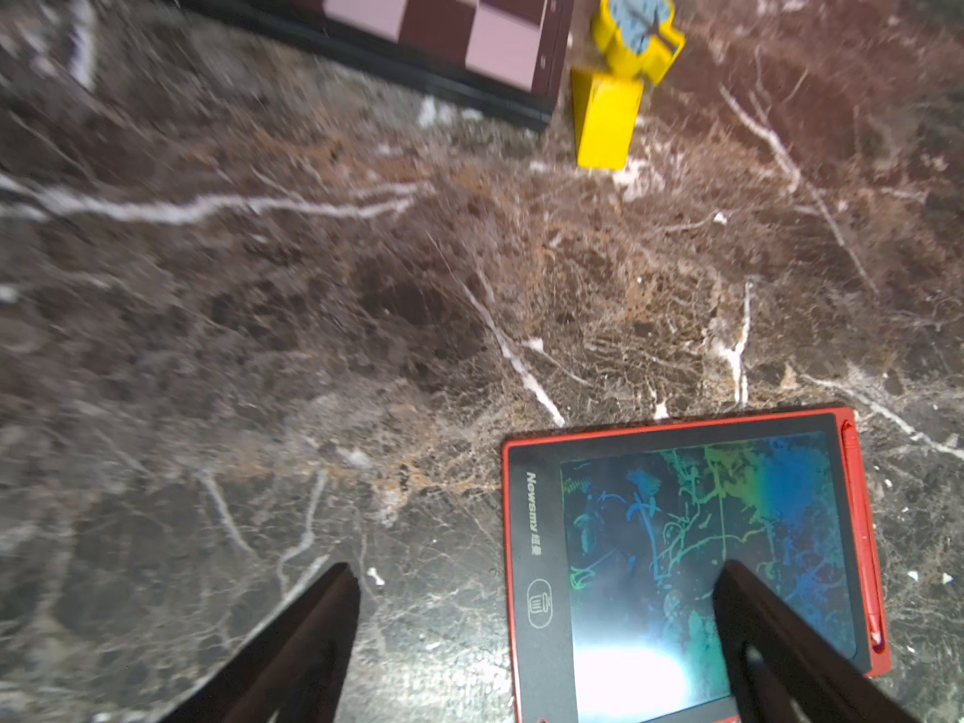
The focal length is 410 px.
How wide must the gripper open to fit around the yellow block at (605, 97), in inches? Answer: About 1.3 in.
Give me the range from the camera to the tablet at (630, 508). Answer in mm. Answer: About 209 mm.
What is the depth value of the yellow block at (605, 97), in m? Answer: About 0.214 m.
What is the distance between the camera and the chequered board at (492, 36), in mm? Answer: About 199 mm.
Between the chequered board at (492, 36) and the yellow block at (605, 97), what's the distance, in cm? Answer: About 6.3 cm.
